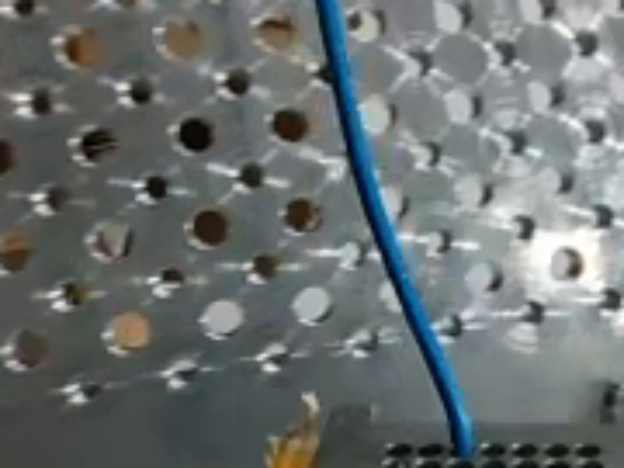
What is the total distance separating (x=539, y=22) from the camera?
0.24 metres

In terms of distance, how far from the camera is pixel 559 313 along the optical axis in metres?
0.24

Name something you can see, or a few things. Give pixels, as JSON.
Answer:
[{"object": "blue cable", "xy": [379, 216]}]

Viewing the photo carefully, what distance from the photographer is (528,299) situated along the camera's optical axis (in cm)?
24.1

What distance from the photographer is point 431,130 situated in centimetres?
23.8

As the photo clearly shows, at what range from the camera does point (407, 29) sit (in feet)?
0.78

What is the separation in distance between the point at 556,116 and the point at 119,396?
4.59 inches

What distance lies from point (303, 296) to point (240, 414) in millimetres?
30

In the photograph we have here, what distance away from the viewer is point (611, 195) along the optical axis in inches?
9.54

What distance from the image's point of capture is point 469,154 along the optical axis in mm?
239

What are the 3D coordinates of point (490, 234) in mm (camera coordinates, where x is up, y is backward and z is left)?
(0, -240, -41)

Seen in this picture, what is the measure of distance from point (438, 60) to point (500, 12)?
0.02 metres

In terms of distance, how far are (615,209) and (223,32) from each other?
0.10 m

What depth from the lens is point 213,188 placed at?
0.767 feet

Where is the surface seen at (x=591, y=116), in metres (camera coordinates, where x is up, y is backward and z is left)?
(0.028, -0.242, -0.065)
